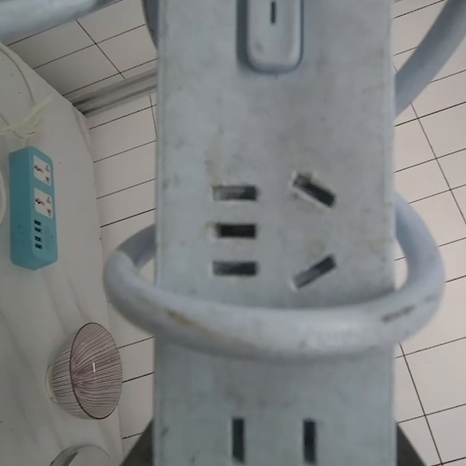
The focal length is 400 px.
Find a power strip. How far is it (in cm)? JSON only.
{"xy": [28, 164], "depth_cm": 54.5}
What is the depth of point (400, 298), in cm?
7.8
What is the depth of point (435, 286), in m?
0.080
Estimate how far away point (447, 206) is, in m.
0.636
